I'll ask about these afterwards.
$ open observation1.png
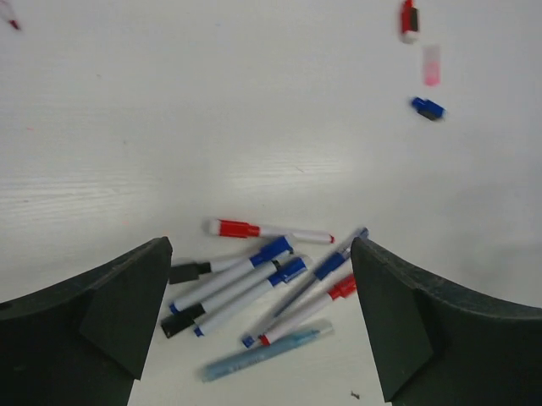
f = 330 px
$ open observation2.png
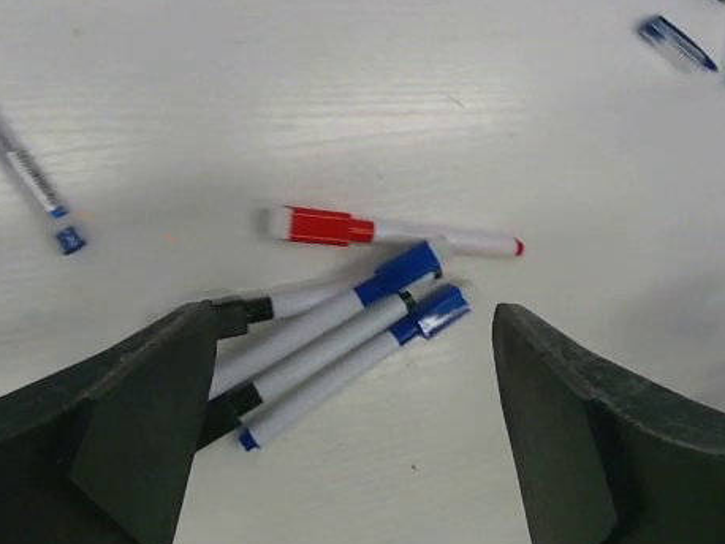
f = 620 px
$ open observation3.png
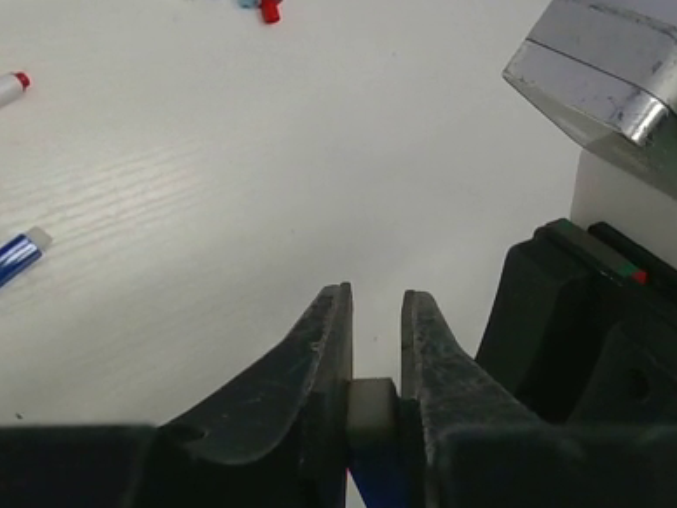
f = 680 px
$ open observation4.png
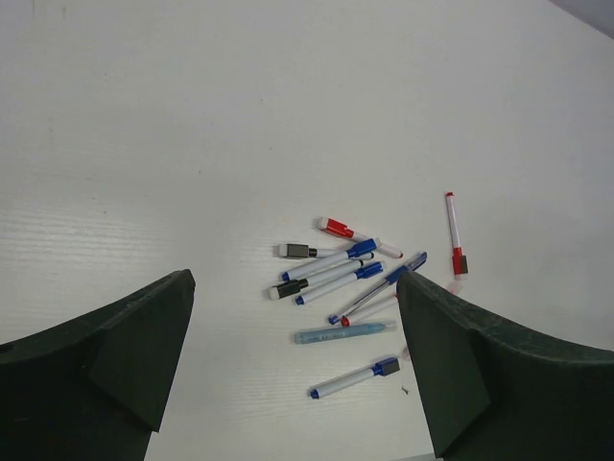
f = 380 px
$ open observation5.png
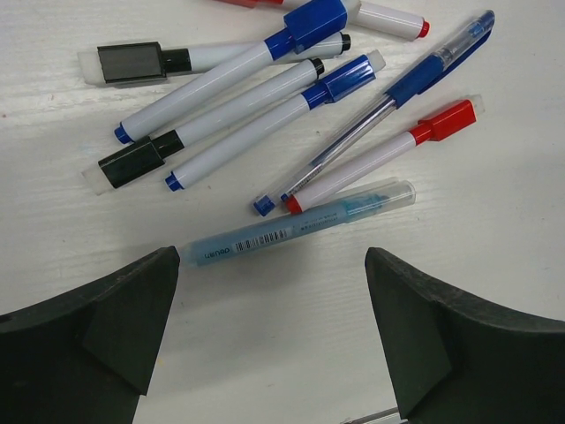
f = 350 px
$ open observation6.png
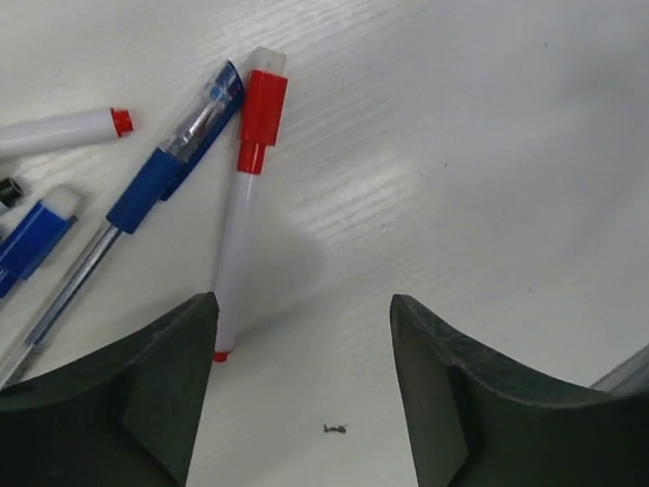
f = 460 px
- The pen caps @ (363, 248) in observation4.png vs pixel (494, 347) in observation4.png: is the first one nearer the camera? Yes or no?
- no
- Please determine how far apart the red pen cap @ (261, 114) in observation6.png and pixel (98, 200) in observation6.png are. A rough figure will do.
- I get 6cm.
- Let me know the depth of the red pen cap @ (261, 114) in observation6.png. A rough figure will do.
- The camera is 15cm from the red pen cap @ (261, 114) in observation6.png.
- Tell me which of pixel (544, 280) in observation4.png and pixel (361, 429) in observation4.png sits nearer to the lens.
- Pixel (361, 429) in observation4.png is closest.
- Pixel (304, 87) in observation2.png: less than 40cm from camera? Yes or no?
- yes
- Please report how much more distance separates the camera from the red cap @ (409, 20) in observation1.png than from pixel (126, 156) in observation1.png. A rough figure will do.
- My estimate is 8cm.
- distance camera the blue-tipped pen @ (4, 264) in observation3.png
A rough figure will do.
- About 28cm from the camera.
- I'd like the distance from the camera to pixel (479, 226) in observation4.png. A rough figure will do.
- 50cm from the camera.
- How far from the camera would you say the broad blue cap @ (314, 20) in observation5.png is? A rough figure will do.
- Depth: 13cm.
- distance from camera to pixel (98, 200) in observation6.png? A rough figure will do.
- Roughly 15cm from the viewpoint.
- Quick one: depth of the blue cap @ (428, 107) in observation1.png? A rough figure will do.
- Roughly 33cm.
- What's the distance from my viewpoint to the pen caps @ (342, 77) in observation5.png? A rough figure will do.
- About 15cm.
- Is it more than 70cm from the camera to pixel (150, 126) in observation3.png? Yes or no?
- no
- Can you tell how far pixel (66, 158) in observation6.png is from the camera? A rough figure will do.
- 14cm from the camera.
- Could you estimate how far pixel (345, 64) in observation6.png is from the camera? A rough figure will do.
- Roughly 17cm.
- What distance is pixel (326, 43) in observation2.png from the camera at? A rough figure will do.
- Pixel (326, 43) in observation2.png sits about 23cm away.
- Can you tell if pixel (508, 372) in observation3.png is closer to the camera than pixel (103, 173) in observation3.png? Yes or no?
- yes
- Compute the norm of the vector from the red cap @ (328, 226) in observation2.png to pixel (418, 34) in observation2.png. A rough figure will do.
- The distance is about 9cm.
